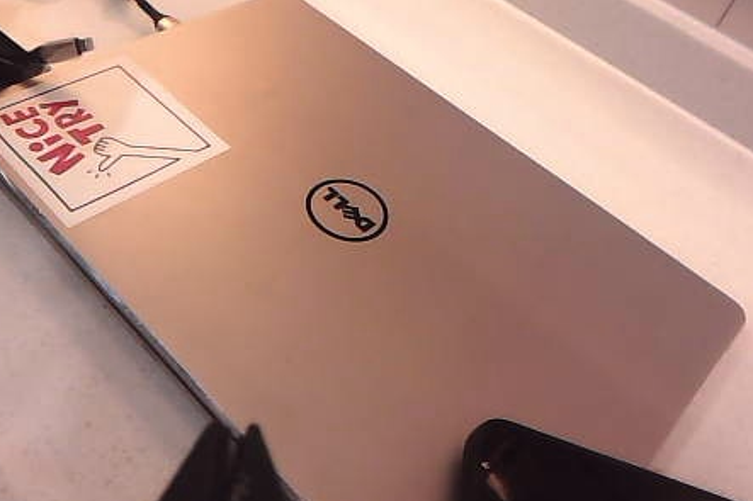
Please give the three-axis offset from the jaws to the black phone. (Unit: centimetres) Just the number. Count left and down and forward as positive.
(-8.8, 16.1, 10.8)
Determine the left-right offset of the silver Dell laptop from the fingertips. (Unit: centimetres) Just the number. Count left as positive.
-3.1
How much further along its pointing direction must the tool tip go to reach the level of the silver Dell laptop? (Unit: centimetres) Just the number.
19.7
